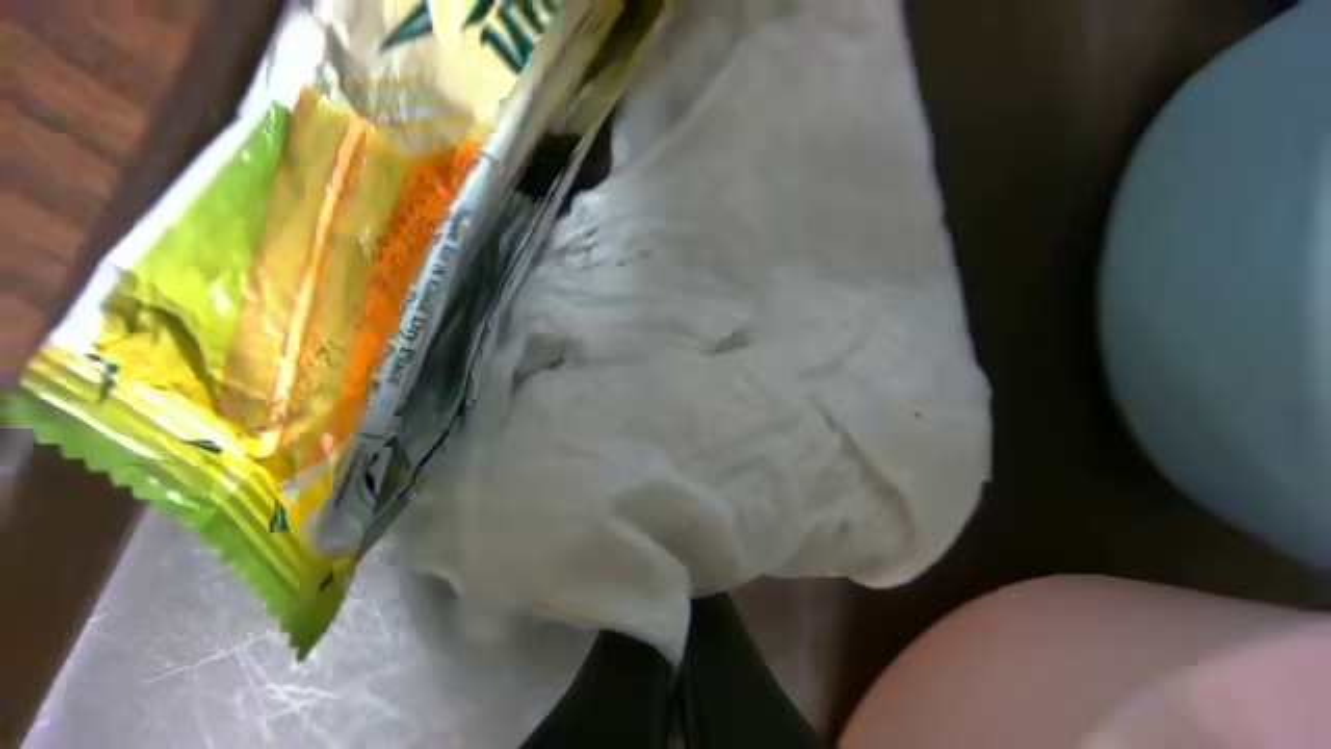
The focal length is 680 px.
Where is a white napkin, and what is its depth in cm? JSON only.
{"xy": [728, 433], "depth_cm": 9.6}
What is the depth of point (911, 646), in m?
0.127
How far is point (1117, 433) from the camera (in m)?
0.141
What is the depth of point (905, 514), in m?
0.102
